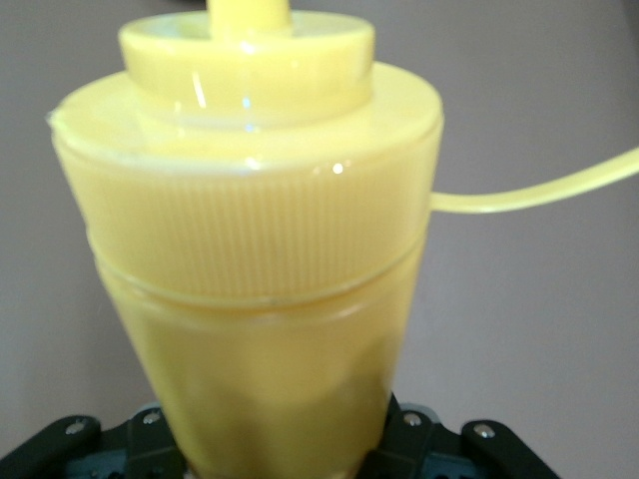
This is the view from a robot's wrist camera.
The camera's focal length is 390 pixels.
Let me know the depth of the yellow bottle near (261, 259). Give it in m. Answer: Roughly 0.064 meters.
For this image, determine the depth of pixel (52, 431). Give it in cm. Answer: Looks like 10.5 centimeters.
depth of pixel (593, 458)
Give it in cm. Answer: The depth is 33.8 centimeters.
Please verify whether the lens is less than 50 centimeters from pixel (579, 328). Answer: yes
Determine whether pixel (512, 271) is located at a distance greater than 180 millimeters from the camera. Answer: yes
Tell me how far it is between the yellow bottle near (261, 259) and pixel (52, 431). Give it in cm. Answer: 9.1 centimeters
